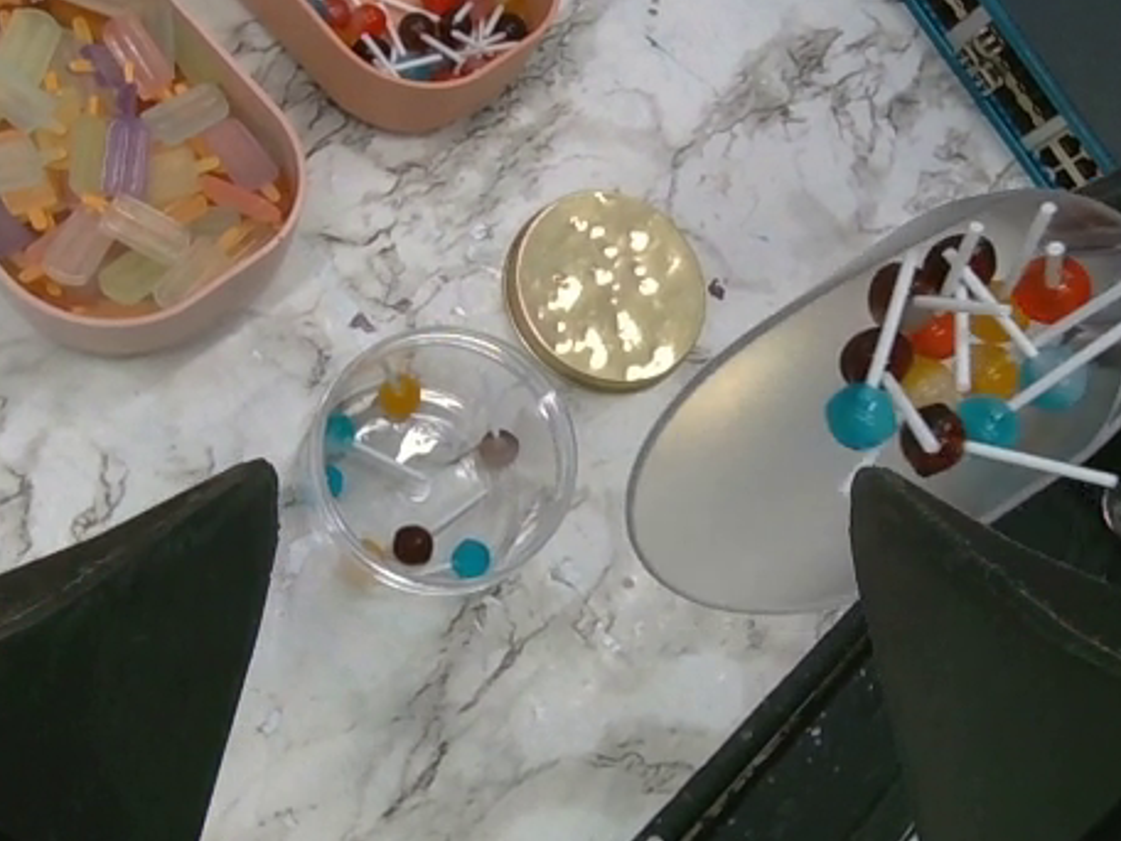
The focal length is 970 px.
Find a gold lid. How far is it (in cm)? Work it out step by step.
Position in the image: (605, 286)
Edge pixels: (534, 218), (678, 362)
Apparent size = √((678 − 534)² + (362 − 218)²) = 204 px
Real size ≈ 8.2 cm
Depth = focal length × real size / apparent size = 970 × 8.2 / 204 = 39.0 cm
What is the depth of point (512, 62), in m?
0.375
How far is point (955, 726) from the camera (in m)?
0.106
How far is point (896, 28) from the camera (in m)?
0.508
